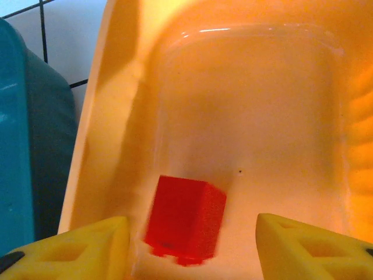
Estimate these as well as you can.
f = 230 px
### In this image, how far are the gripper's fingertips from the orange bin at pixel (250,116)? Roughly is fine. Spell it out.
ten centimetres

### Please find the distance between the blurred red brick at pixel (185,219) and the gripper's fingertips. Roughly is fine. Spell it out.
three centimetres

